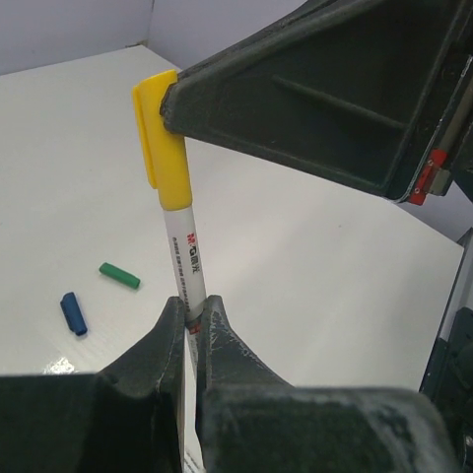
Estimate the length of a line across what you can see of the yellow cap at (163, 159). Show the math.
Actual size ~ 4.2 cm
Opposite edges: (153, 76), (170, 210)
Size in pixels = sqrt((170 - 153)**2 + (210 - 76)**2) = 135 px
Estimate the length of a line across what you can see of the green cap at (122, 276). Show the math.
Actual size ~ 4.3 cm
Opposite edges: (101, 266), (139, 285)
Size in pixels = sqrt((139 - 101)**2 + (285 - 266)**2) = 42 px
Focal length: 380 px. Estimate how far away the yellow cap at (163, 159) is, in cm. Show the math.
Depth = focal length * actual size / size in pixels = 380 * 4.2 / 135 = 11.8 cm
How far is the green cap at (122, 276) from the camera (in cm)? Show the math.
Depth = focal length * actual size / size in pixels = 380 * 4.3 / 42 = 38.9 cm
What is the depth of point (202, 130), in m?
0.12
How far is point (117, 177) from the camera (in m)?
0.50
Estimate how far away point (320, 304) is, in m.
0.44
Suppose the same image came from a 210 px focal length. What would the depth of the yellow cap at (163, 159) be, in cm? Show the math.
Depth = focal length * actual size / size in pixels = 210 * 4.2 / 135 = 6.5 cm
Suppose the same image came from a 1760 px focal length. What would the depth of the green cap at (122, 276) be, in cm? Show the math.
Depth = focal length * actual size / size in pixels = 1760 * 4.3 / 42 = 180.2 cm
